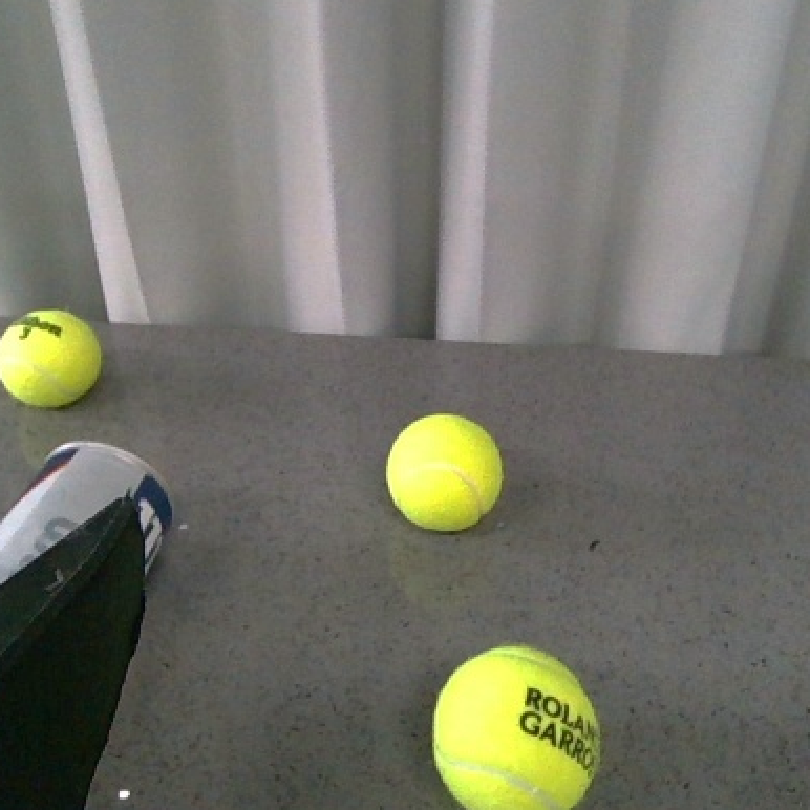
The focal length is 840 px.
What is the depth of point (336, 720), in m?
0.39
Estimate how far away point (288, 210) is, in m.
0.67
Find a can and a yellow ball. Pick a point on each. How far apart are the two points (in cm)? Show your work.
Can: at (84, 477), depth ~ 42.4 cm
Yellow ball: at (515, 722), depth ~ 32.2 cm
Gap in the image plane ~ 22.1 cm
Depth gap = 42.4 - 32.2 = 10.2 cm
Straight-line distance = sqrt(gap in the image plane**2 + depth gap**2) = sqrt(22.1**2 + 10.2**2) = 24.3 cm
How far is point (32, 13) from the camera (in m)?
0.61
